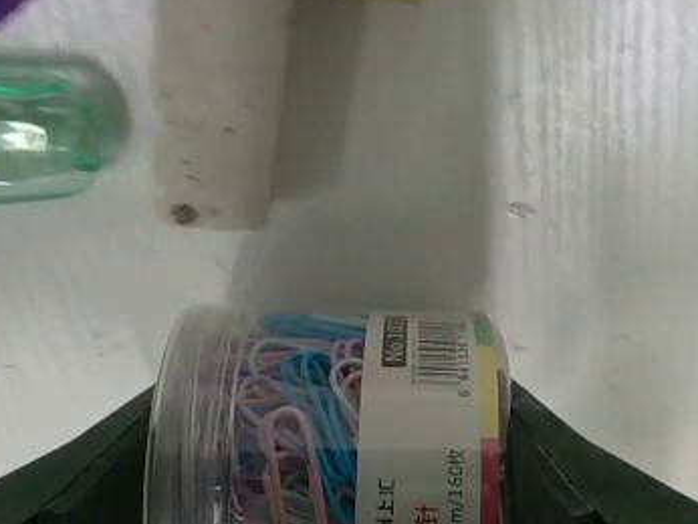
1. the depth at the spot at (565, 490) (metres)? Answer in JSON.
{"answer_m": 0.088}
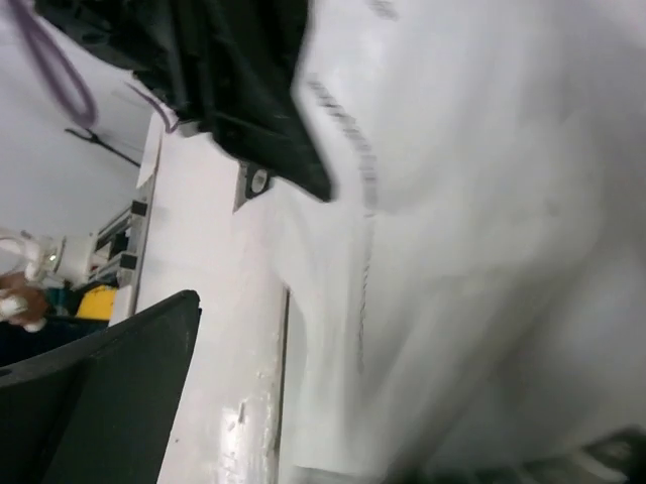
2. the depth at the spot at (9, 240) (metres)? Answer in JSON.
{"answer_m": 0.637}
